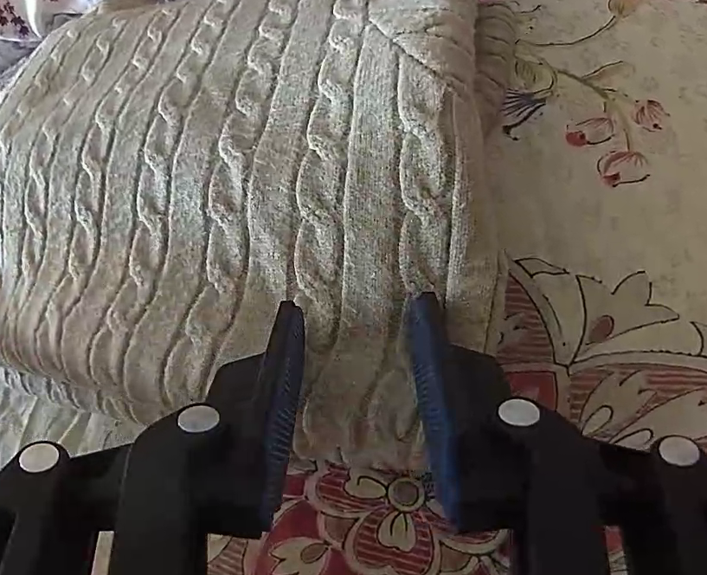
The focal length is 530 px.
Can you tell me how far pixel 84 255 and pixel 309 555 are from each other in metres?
0.116

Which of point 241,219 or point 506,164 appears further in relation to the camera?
point 506,164

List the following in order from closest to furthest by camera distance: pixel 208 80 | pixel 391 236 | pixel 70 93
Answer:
1. pixel 391 236
2. pixel 208 80
3. pixel 70 93

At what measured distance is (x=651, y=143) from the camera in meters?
0.159

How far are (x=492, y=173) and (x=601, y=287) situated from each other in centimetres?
5.6

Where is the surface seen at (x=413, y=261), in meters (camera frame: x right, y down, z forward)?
(0.014, -0.006, 0.121)

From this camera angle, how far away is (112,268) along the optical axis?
0.155m

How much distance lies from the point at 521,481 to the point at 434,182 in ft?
0.236

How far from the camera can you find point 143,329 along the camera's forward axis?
140 millimetres

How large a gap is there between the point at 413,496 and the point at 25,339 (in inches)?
5.18

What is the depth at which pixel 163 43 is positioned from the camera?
0.189 m

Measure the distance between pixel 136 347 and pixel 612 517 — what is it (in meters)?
0.121

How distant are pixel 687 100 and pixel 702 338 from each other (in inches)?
3.67

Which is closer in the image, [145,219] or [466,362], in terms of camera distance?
[466,362]

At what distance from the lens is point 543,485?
68 millimetres

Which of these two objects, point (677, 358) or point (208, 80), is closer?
point (677, 358)

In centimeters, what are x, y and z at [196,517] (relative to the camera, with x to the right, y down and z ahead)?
(-2.1, 3.2, 6.6)

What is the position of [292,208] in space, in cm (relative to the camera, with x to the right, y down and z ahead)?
(-1.6, -2.0, 13.5)

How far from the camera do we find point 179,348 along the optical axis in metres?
0.135

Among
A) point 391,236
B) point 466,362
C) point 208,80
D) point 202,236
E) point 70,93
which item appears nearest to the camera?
point 466,362

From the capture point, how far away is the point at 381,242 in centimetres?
12.4

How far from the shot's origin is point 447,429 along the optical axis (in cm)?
8.1

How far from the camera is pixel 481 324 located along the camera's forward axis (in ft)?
0.388
